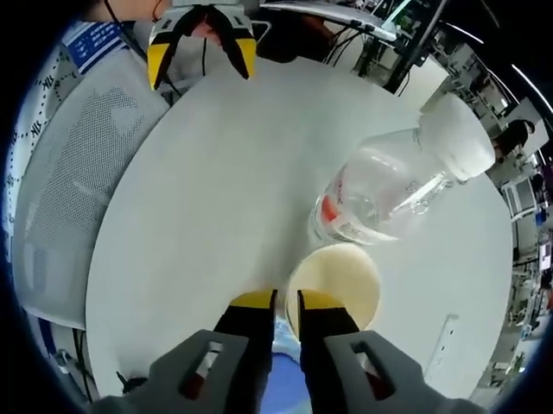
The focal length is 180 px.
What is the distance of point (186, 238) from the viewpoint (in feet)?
0.587

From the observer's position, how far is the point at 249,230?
0.624ft

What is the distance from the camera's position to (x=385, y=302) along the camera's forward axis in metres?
0.180

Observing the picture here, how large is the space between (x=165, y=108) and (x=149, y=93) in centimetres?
4.6

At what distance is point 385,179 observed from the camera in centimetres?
7.0

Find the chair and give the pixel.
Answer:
(69, 172)

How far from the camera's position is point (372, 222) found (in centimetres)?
8.2

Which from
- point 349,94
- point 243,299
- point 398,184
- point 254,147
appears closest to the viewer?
point 398,184

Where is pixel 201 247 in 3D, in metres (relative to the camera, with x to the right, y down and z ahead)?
(-0.089, 0.040, 0.179)

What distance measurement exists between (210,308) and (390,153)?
0.202 m

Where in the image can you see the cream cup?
(341, 276)

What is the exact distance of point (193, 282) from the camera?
0.166 metres

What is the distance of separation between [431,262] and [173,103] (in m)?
0.506

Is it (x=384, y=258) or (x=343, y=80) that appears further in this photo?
(x=343, y=80)

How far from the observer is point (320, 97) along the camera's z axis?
10.55 inches

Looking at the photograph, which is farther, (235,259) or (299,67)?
(299,67)

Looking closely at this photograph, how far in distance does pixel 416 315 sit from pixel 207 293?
0.899 feet

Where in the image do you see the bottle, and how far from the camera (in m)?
[389, 185], 0.070 m

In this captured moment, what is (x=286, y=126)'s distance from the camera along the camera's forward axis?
0.238 meters

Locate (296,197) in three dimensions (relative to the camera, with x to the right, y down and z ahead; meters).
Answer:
(0.013, -0.014, 0.207)
